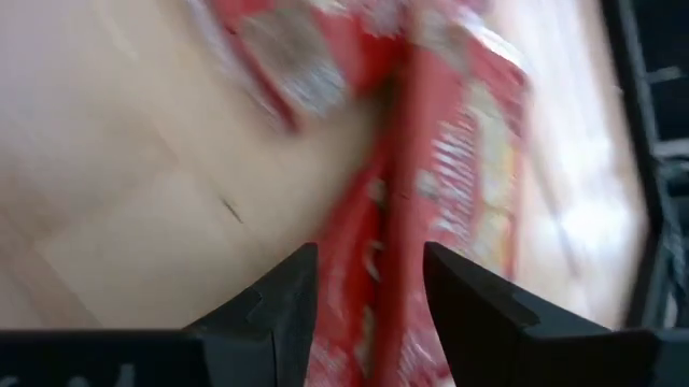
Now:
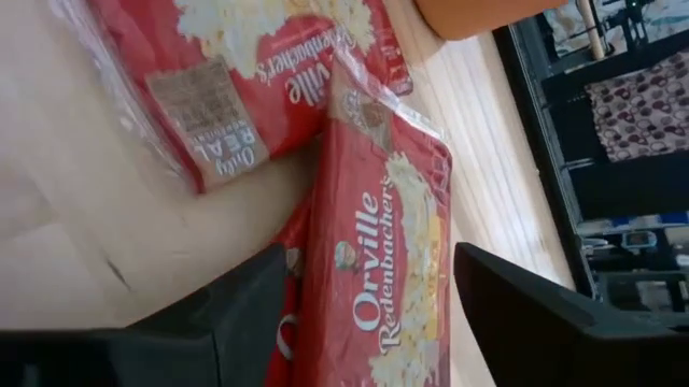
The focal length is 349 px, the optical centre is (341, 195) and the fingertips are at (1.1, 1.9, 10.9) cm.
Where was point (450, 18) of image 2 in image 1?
out of view
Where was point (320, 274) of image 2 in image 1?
[403, 202]
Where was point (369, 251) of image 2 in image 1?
[447, 179]
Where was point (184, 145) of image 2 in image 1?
[276, 88]
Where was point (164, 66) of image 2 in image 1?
[249, 8]
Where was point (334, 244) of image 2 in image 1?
[416, 173]
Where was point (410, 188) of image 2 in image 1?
[487, 116]
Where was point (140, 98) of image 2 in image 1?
[231, 43]
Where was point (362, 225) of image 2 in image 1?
[441, 154]
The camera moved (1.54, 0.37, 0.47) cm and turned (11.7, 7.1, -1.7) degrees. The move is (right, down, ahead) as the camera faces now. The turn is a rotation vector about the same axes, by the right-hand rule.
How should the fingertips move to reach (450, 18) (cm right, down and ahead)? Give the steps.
Same point in image 1: out of view, so can't triangulate
Estimated depth ≈ 27.4 cm
Right of the camera ≈ 8.6 cm
Down from the camera ≈ -14.1 cm
Offset = (right, down, depth) - fingertips = (8.6, -14.1, 27.4) - (1.1, 1.9, 10.9) = (7.5, -16.0, 16.5) cm
Would closing now pinch that exact spot? no
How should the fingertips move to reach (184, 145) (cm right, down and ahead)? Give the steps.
Same point in image 1: (276, 88)
Lens distortion: small
Without the rotation = (276, 88) rotated by (-11.7, -7.1, 1.7) degrees = (236, 158)
Disparity in x = 236 - 184 = 52 px
Pixels from centre = 236 - 341 = -105 px
Depth = (focal length * move right - pixels from centre * move ahead) / disparity = (349 * 1.54 - (-105) * 0.47) / 52 = (537.46 - (-49.35)) / 52 = 586.81 / 52 = 11.3 cm
Right of the camera = (x - centre x) * depth / focal length = (184 - 341) * 11.3 / 349 = -5.1 cm
Down from the camera = (y - centre y) * depth / focal length = (145 - 195) * 11.3 / 349 = -1.6 cm
Offset = (right, down, depth) - fingertips = (-5.1, -1.6, 11.3) - (1.1, 1.9, 10.9) = (-6.2, -3.5, 0.4) cm
Would closing now pinch that exact spot? no
